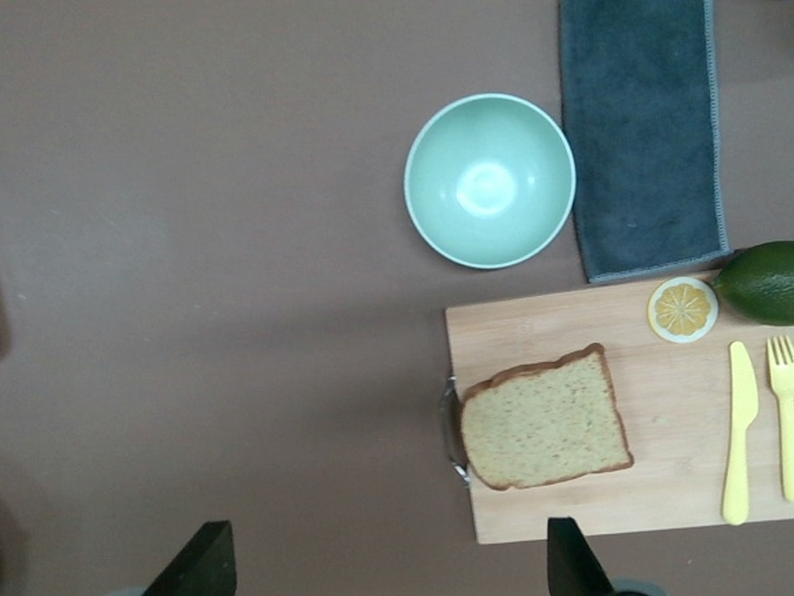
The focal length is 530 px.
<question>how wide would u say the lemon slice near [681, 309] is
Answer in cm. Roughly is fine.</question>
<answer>about 6 cm</answer>
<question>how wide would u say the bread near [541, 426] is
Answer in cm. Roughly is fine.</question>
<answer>about 14 cm</answer>
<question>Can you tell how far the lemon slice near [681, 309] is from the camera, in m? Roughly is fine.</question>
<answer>about 0.46 m</answer>
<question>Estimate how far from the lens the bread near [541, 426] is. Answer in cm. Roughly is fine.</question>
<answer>about 48 cm</answer>
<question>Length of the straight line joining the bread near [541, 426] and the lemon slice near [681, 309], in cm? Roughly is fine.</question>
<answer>about 16 cm</answer>
